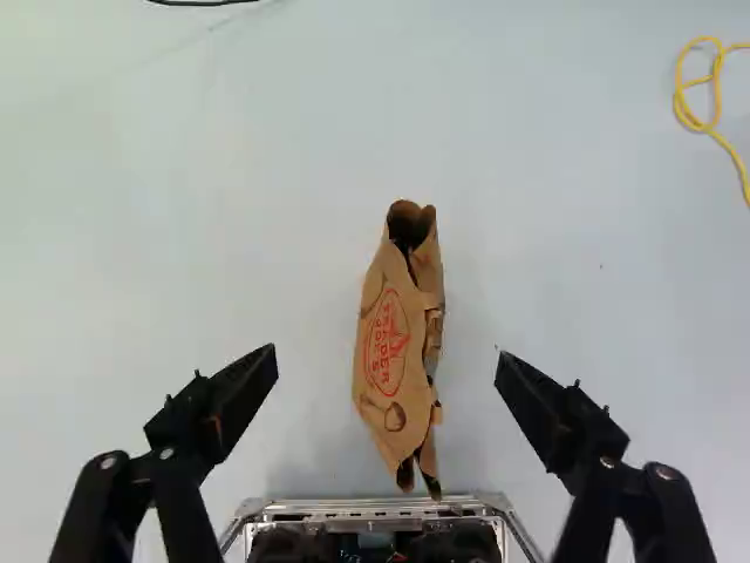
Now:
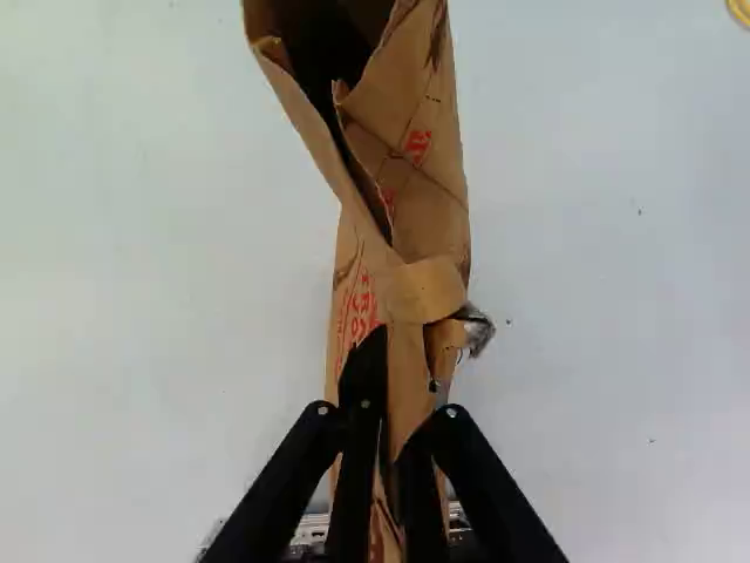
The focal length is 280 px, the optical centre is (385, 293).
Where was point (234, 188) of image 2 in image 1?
[290, 228]
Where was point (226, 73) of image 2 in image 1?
[293, 145]
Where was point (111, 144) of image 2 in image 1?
[199, 188]
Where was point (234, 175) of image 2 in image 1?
[291, 218]
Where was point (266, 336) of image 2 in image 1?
[302, 344]
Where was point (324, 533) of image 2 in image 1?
[336, 514]
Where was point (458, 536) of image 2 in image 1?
[449, 523]
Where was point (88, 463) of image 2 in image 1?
[134, 444]
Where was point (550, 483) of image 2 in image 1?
[529, 490]
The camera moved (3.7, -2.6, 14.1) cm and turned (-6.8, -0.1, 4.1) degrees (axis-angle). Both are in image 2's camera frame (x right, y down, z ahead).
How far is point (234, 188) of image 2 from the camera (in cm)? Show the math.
In image 1: (290, 228)
Lens distortion: small
With the camera's turn undone = (290, 228) rotated by (6.8, 0.1, -4.1) degrees = (282, 199)
Shift in x = 282 - 234 = 48 px
Pixels from centre = 282 - 385 = -103 px
Depth = (focal length * move right - pixels from centre * move ahead) / shift = (280 * 3.7 - (-103) * 14.1) / 48 = (1036 - (-1452.3)) / 48 = 2488.3 / 48 = 51.8 cm
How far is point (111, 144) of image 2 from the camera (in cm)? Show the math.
In image 1: (199, 188)
Lens distortion: too large to triangulate
Estimated depth ≈ 50.9 cm
